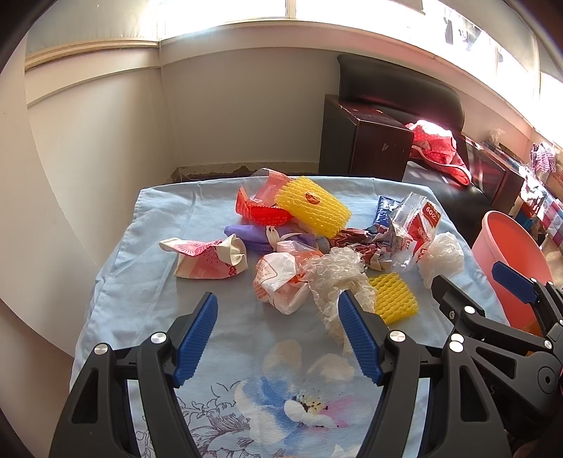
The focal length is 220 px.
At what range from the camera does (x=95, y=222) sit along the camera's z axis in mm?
645

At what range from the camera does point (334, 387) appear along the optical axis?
0.140 meters

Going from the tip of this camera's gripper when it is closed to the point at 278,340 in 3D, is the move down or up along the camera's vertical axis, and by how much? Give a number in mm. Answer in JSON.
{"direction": "down", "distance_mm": 52}

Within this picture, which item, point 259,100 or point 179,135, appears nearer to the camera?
point 259,100

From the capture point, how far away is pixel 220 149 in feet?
4.176

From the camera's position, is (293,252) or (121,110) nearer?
(293,252)

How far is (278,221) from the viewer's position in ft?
0.806

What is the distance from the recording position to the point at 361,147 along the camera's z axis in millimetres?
538

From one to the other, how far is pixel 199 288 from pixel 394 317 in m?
0.193

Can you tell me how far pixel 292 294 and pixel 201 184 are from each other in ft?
0.787

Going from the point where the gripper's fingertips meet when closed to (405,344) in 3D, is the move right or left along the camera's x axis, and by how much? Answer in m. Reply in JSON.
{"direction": "right", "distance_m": 0.049}

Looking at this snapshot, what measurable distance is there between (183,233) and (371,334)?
10.13 inches

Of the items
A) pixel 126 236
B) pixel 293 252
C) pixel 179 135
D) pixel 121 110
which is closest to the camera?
pixel 293 252

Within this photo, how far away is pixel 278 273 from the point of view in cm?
17.6

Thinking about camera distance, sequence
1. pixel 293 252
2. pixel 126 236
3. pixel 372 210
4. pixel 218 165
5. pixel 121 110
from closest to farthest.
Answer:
pixel 293 252 → pixel 126 236 → pixel 372 210 → pixel 121 110 → pixel 218 165

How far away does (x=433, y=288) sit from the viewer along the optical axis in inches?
4.87

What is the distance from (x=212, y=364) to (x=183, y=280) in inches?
3.84

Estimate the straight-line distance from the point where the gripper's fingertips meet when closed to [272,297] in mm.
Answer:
40

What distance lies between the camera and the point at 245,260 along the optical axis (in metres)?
0.211

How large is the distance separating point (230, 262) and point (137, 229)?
0.167 m

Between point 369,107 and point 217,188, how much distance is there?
2.677ft

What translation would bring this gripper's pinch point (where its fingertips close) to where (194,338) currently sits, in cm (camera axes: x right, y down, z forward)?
(-3.6, 0.7, -4.9)

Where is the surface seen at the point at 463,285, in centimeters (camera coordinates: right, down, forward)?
(23.6, 5.9, 19.8)

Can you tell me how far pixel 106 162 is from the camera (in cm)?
66.8

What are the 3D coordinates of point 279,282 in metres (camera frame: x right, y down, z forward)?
(0.000, 0.033, 0.164)

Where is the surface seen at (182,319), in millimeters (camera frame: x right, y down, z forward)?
(-44, 37, 88)

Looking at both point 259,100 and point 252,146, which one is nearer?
point 259,100
